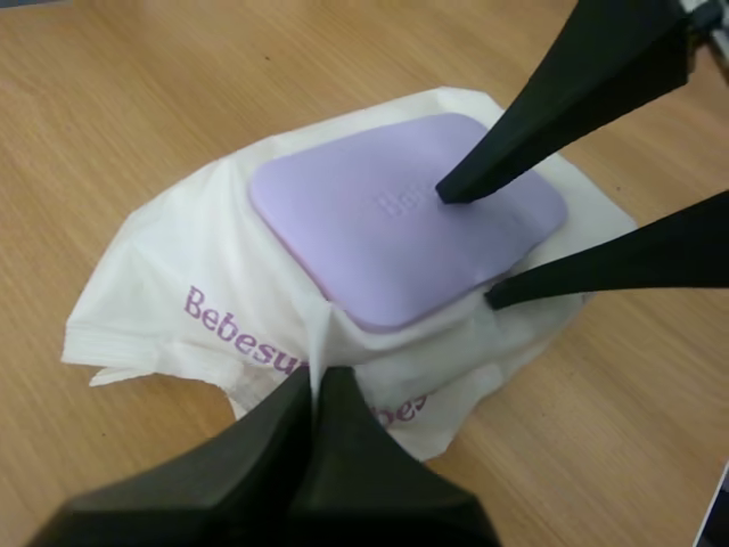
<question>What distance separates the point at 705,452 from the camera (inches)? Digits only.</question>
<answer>7.8</answer>
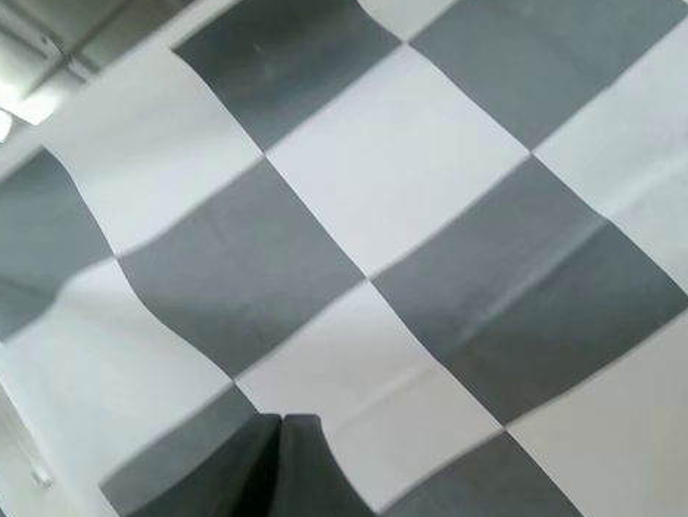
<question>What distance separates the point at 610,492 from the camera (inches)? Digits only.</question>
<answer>15.8</answer>
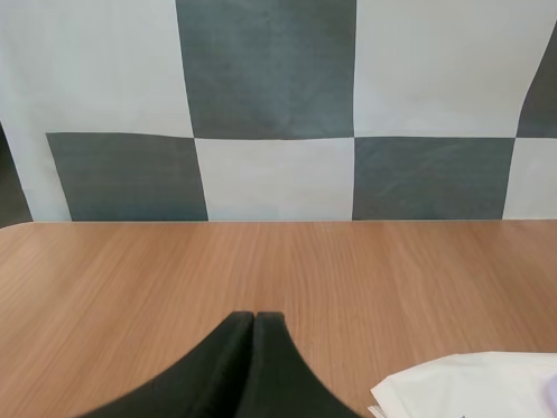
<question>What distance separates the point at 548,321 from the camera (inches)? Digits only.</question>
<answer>12.1</answer>
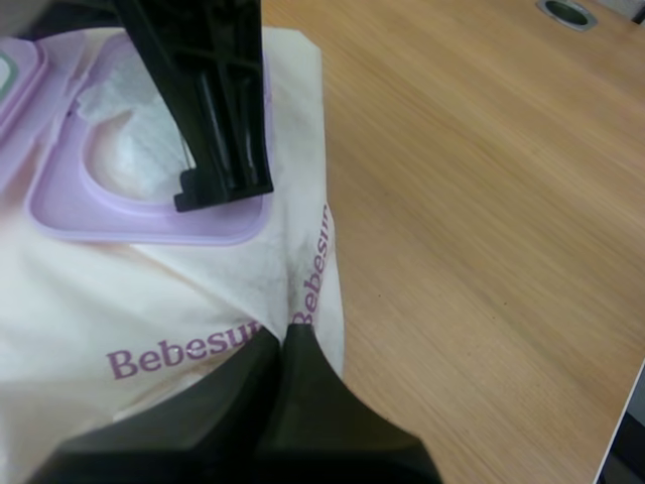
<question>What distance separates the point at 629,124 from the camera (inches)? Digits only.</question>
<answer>13.8</answer>
